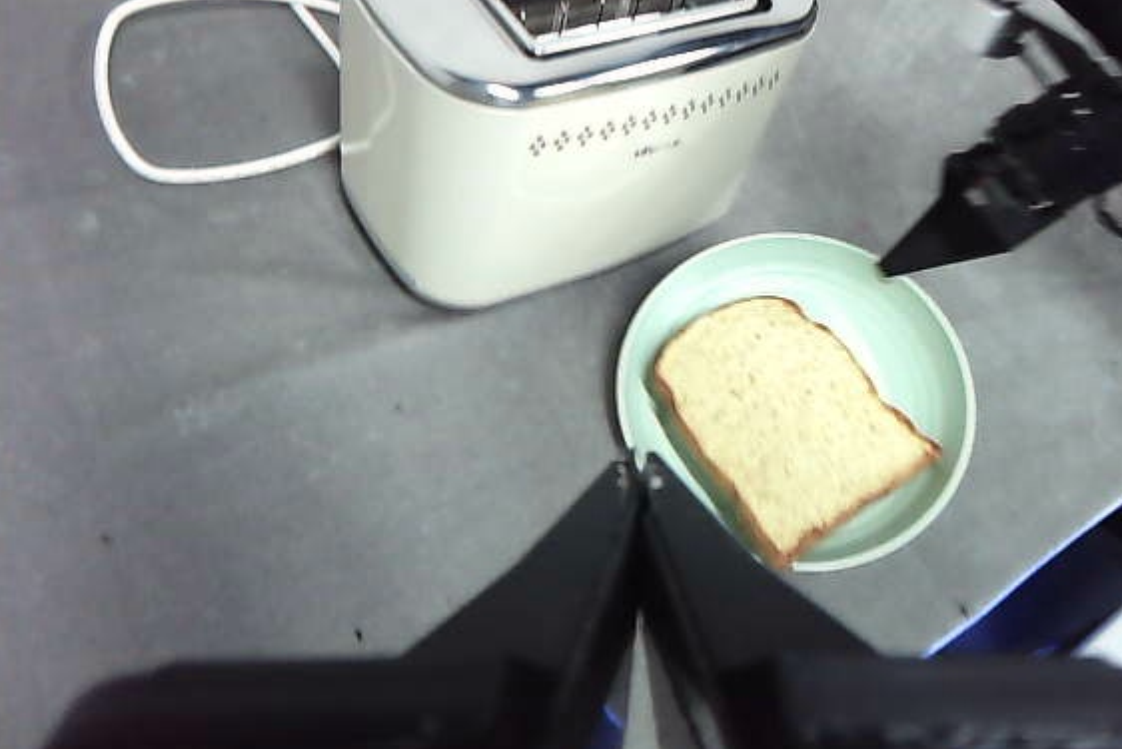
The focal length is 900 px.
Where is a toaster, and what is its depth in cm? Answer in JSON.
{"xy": [536, 136], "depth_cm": 42.8}
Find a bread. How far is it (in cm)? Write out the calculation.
Position in the image: (789, 426)
Endpoints: (716, 309), (858, 510)
Size in the image = √((858 − 716)² + (510 − 309)²) = 246 px
Real size ≈ 14.4 cm
Distance from the camera = focal length × real size / size in the image = 900 × 14.4 / 246 = 52.7 cm
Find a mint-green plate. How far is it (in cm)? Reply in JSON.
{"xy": [887, 322], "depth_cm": 58.0}
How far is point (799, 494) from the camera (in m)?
0.49
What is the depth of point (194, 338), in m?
0.49
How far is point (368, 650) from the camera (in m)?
0.42
